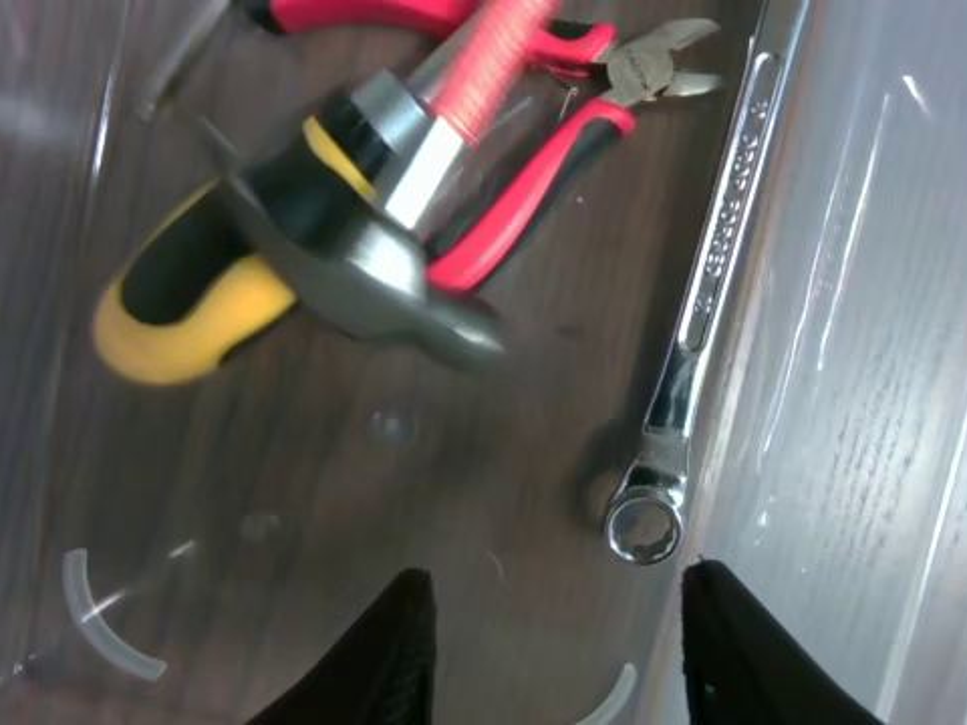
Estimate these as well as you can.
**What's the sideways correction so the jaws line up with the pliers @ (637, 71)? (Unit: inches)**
right 0.5

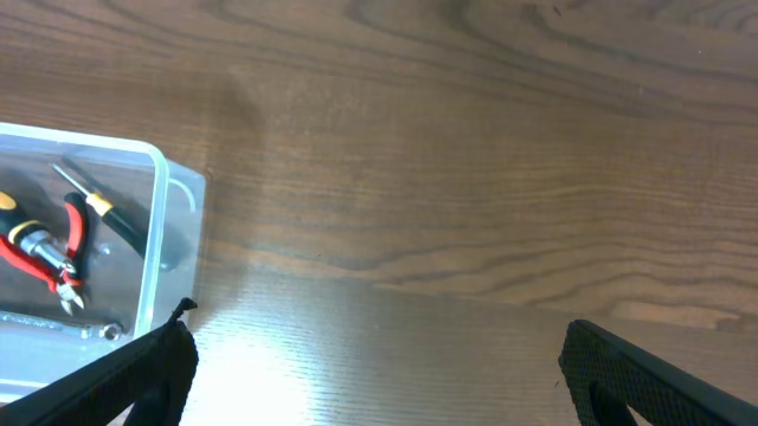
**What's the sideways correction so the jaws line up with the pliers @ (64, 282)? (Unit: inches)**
left 11.0

